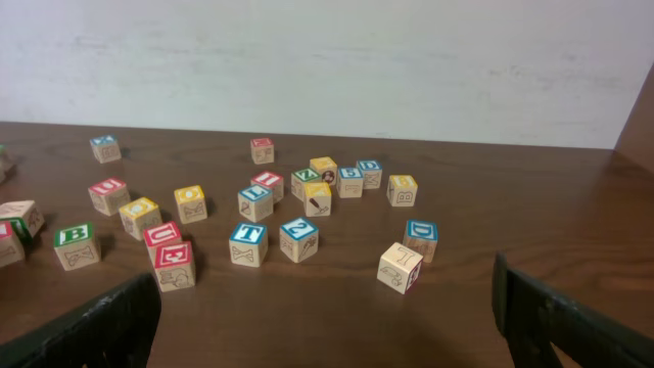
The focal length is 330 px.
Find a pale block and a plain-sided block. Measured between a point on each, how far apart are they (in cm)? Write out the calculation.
Pale block: pixel (401, 262), depth ≈ 30.4 cm
Plain-sided block: pixel (248, 239), depth ≈ 31.9 cm
Offset in the image plane ≈ 14.4 cm
Depth offset = 31.9 - 30.4 = 1.5 cm
Distance = √(offset in the image plane² + depth offset²) = √(14.4² + 1.5²) = 14.5 cm
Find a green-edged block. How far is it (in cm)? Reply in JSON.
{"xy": [78, 233], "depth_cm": 31.5}
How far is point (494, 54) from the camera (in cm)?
55.9
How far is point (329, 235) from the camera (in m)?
0.379
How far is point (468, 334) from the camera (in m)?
0.277
